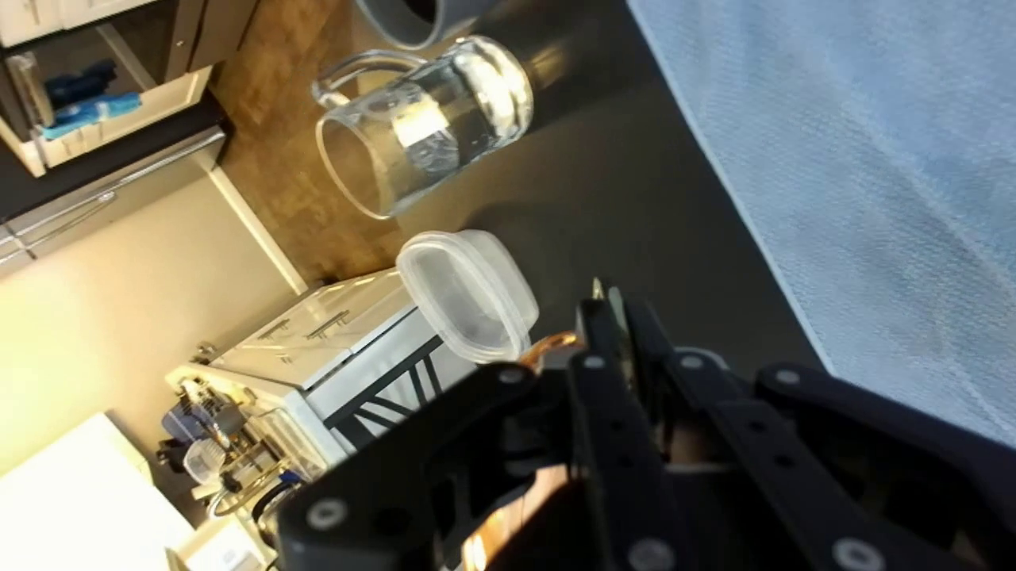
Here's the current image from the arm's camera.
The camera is 33.6 cm above the tabletop.
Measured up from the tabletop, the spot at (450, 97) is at 6.2 cm.
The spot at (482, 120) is 4.6 cm above the tabletop.
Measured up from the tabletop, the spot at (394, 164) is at 12.7 cm.
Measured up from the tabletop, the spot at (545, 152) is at 0.0 cm.
